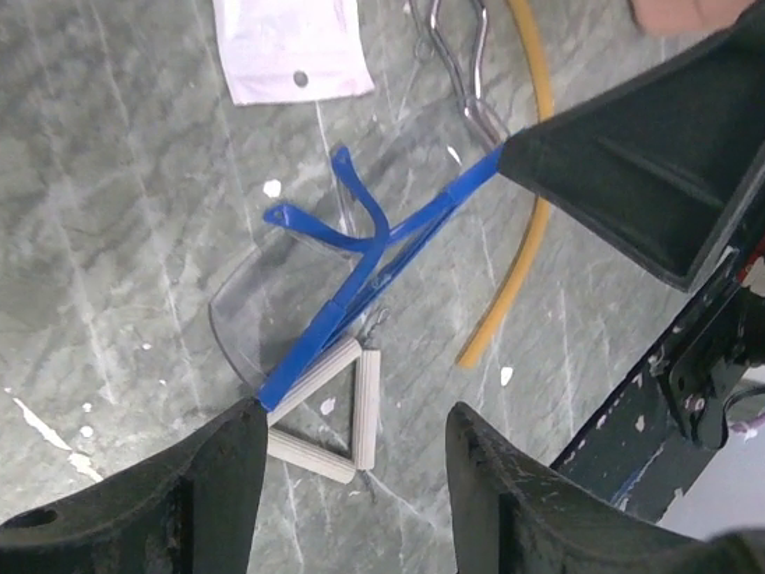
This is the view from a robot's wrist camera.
Looking down the gripper's axis, the fingertips are behind the amber tubing located at <531, 250> by 150 mm.
Measured sideways from the fingers, the position of the amber tubing located at <531, 250> is 82 mm to the right.
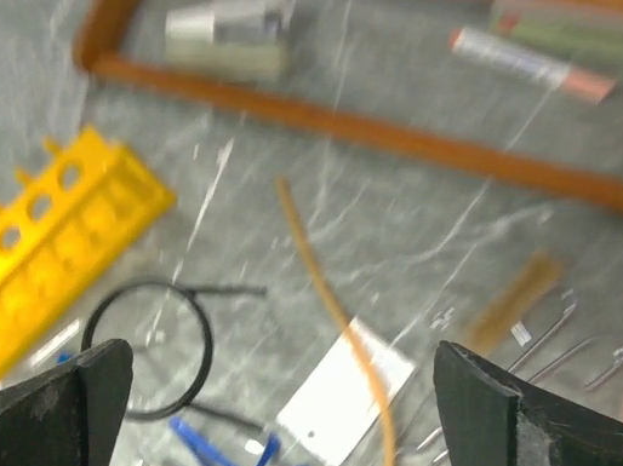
Looking down the gripper's axis, the fingertips are behind the brown brush located at <539, 275> by 175 mm.
Measured sideways from the fingers, the position of the brown brush located at <539, 275> is 181 mm to the right.
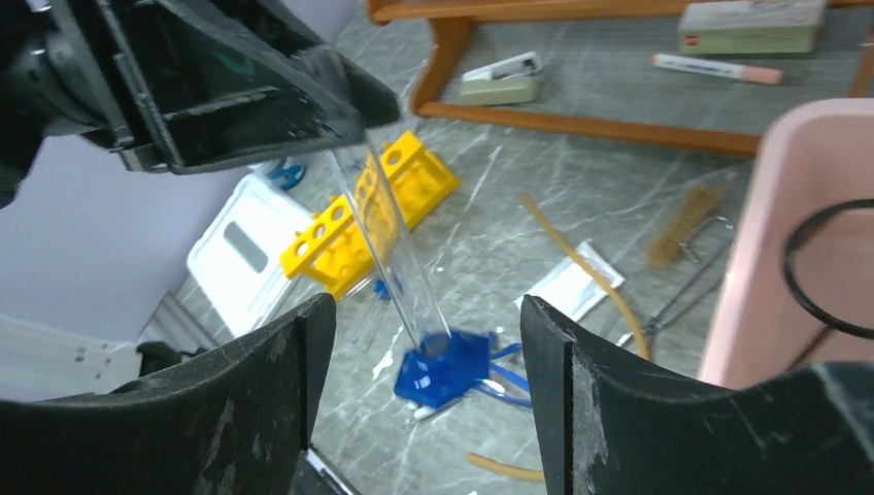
Looking down the gripper's axis, the fingertips are behind the brush located at <702, 200> by 221 mm.
Measured sideways from the fingers, the position of the yellow holed rack located at <332, 236> is 130 mm to the left.
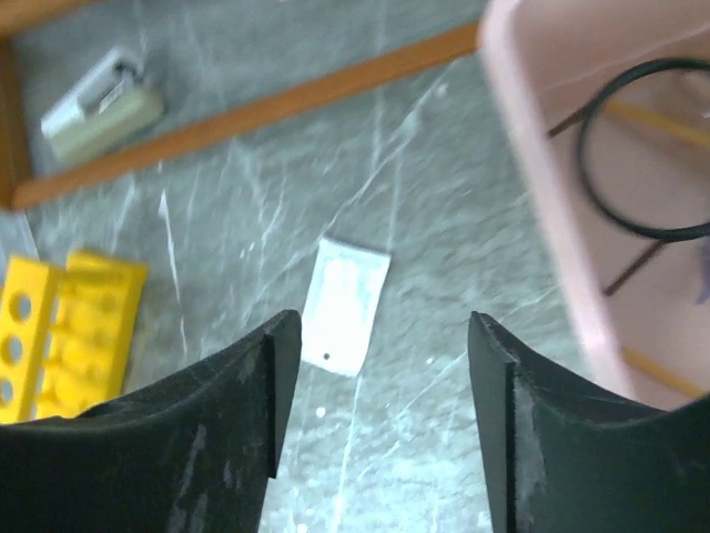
Looking down the gripper's axis, the fingertips are behind the pink bin located at <559, 44> by 174 mm.
Measured sideways from the fingers, the position of the yellow holed test-tube rack located at <85, 332> is 276 mm to the left.
